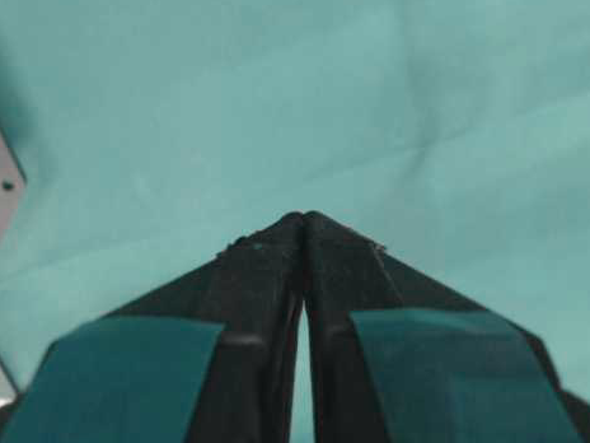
Camera distance of pixel (342,110)? Use cm.
39.5
At what distance from the camera does pixel (560,261) appear? Use cm.
12.8
how far is pixel (415,232) from pixel (69,110) in real life
Use cm.
19.0
Estimate depth: pixel (415,232). Use cm.
43.7
i need the depth for pixel (69,110)
Use cm.
36.7
How much distance lies between pixel (560,261) and pixel (342,110), point to point? Use cm.
27.4
